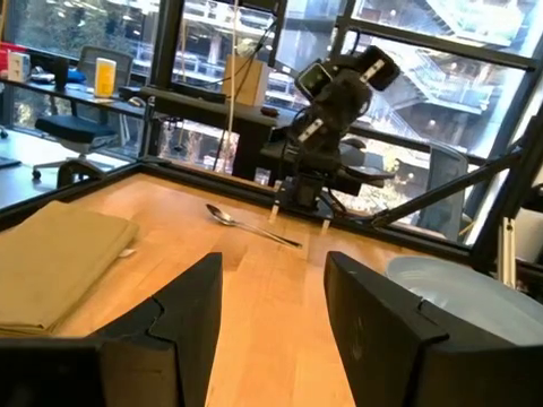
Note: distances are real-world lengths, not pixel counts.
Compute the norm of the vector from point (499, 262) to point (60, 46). 367.5 cm.
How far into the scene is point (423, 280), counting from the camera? 54.5 cm.
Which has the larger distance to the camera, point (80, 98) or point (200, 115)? Point (80, 98).
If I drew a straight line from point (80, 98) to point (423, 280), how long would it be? 204.3 cm.
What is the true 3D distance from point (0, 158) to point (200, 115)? 283.8 cm.
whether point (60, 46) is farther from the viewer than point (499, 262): Yep.
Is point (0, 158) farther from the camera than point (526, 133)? Yep.
